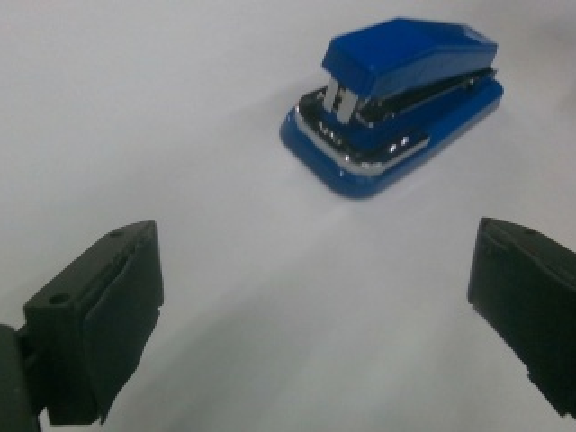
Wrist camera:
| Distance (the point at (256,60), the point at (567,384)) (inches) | 8.1 |
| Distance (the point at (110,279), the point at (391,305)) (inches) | 4.2 |
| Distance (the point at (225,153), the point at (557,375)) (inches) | 5.7 |
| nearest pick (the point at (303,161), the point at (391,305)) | point at (391,305) |
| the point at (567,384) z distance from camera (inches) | 2.7 |
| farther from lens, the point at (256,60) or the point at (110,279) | point at (256,60) |
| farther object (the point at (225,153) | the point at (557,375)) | point at (225,153) |
